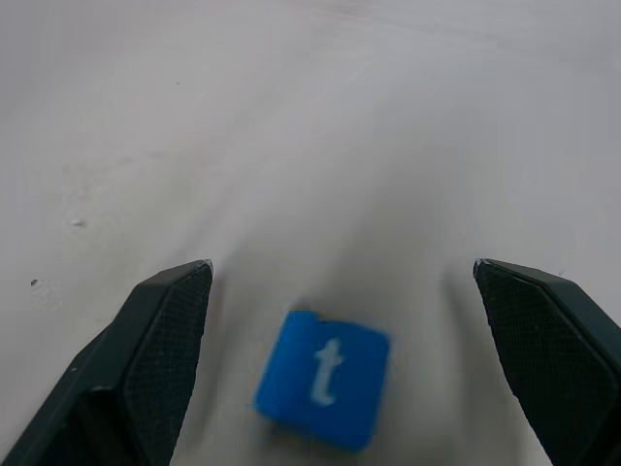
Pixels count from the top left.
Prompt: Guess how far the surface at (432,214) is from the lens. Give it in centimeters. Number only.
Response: 13.3

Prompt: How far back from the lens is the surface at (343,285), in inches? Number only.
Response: 4.6

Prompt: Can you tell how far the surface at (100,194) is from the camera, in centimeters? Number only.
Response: 13.8

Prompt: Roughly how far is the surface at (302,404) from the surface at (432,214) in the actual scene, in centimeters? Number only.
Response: 7.8

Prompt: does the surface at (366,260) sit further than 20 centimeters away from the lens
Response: no

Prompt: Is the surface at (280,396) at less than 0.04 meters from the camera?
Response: no

